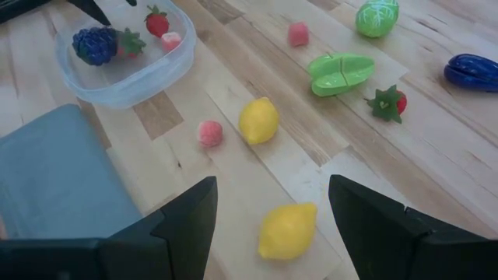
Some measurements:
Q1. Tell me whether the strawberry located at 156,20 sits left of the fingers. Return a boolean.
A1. true

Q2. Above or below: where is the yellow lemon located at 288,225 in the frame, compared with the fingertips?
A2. In the frame, the yellow lemon located at 288,225 is below the fingertips.

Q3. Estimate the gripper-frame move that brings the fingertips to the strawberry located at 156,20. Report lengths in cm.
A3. It's 14.4 centimeters to the left, 9.1 centimeters up and 30.0 centimeters forward in the gripper's frame.

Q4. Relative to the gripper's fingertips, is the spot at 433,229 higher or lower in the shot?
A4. In the shot, the spot at 433,229 appears lower than the gripper's fingertips.

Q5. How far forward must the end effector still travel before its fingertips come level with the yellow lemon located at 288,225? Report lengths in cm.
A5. Still 7.7 centimeters.

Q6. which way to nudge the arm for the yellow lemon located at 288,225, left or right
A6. Right, judging by the image.

